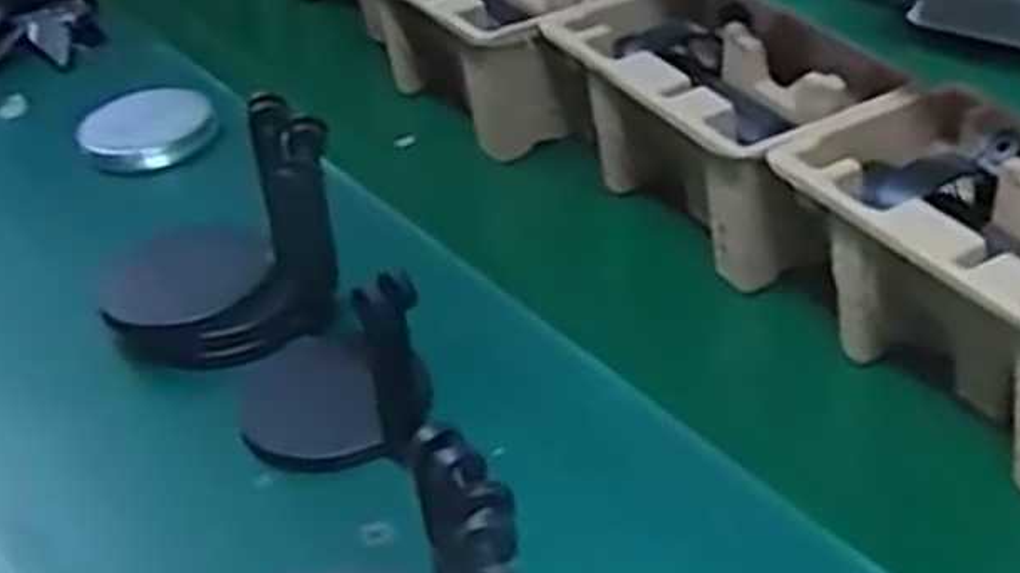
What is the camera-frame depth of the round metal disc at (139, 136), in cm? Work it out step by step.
Edge pixels: (80, 149), (216, 113)
Real size parallel to the image plane ~ 10.2 cm
Apparent size = sqrt((216 - 80)**2 + (149 - 113)**2) = 141 px
Focal length ~ 1290 px
Depth = focal length * real size / apparent size = 1290 * 10.2 / 141 = 93.3 cm
